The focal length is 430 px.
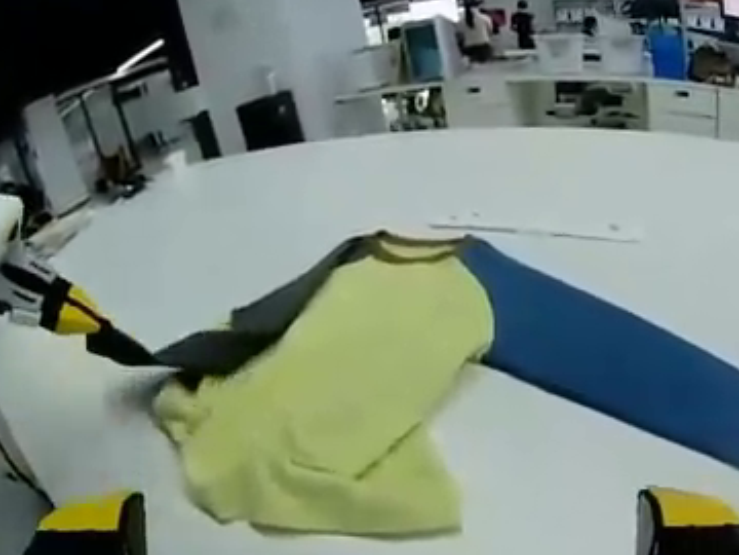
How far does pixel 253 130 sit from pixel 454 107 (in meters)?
1.375

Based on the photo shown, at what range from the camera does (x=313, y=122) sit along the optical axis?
293.3 cm

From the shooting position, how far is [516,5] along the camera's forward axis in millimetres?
5465

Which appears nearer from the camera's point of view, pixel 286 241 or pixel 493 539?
pixel 493 539

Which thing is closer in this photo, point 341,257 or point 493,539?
point 493,539

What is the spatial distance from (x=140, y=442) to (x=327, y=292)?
0.870 feet

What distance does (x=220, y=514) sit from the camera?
10.68 inches

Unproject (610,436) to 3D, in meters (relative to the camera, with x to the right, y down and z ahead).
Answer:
(0.169, 0.110, 0.257)

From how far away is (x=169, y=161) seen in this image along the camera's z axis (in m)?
1.604

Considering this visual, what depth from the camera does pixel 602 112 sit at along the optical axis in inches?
150.90

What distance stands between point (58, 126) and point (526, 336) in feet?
22.639

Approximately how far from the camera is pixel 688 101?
1.628 m

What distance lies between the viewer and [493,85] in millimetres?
2189

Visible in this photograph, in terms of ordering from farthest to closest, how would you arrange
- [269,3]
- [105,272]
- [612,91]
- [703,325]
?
[612,91], [269,3], [105,272], [703,325]

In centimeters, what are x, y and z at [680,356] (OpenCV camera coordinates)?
(25.9, 6.2, 29.1)

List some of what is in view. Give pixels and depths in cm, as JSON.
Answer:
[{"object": "thin pale strip", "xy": [534, 229], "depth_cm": 54.6}, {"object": "grey sleeve", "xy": [224, 342], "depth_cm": 43.7}, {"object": "white pillar", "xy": [265, 7], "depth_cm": 255.0}]

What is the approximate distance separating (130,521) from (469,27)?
484.7 centimetres

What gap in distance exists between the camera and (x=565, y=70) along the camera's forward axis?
1.997 metres
